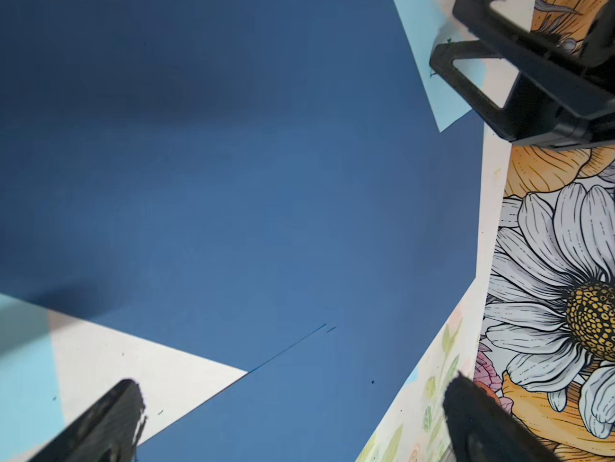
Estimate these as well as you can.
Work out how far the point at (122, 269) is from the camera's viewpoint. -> 0.112 m.
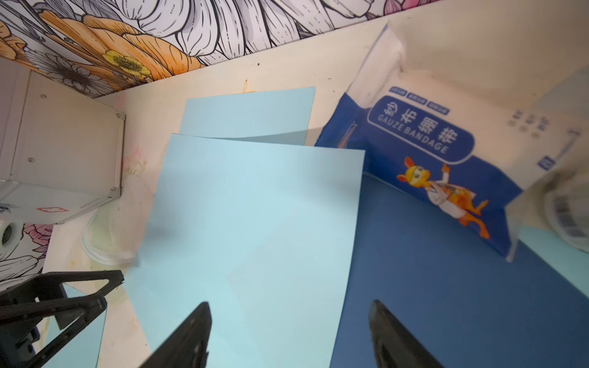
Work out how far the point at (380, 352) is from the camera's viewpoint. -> 0.083 m.
